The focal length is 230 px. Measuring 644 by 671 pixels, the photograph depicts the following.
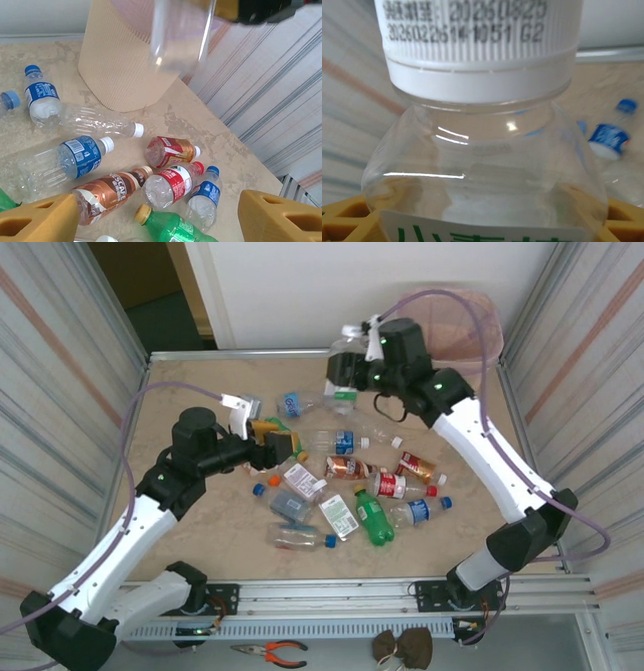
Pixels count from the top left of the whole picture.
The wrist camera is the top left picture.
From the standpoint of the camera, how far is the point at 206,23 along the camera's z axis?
160 mm

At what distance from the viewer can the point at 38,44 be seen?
558mm

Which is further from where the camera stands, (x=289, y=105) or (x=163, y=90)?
(x=289, y=105)

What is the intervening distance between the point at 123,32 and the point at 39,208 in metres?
0.386

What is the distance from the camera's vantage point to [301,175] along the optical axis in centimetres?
72.0

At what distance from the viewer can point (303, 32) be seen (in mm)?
613

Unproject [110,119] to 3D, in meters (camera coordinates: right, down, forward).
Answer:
(-0.098, -0.004, 0.435)

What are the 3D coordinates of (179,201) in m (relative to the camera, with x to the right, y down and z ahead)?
(0.037, 0.165, 0.465)

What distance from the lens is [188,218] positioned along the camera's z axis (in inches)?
16.56

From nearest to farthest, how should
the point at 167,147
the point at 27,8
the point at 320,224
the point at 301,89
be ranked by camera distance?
the point at 320,224 < the point at 167,147 < the point at 27,8 < the point at 301,89

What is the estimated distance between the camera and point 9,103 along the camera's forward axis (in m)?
0.382

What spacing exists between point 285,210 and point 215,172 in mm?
466

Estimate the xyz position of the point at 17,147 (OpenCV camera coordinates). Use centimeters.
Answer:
(-24.4, 4.5, 37.3)

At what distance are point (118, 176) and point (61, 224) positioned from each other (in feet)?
0.976

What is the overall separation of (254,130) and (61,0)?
72.1cm

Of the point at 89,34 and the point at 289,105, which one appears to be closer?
the point at 89,34

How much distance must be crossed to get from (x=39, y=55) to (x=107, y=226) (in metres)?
0.427

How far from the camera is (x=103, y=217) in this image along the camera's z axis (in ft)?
1.217

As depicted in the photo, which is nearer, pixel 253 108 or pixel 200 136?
pixel 200 136

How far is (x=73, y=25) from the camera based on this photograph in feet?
2.349

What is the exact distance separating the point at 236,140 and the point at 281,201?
0.676 meters

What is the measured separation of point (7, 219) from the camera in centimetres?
7.1

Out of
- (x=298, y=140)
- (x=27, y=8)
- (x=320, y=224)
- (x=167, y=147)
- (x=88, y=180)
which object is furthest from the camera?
(x=298, y=140)
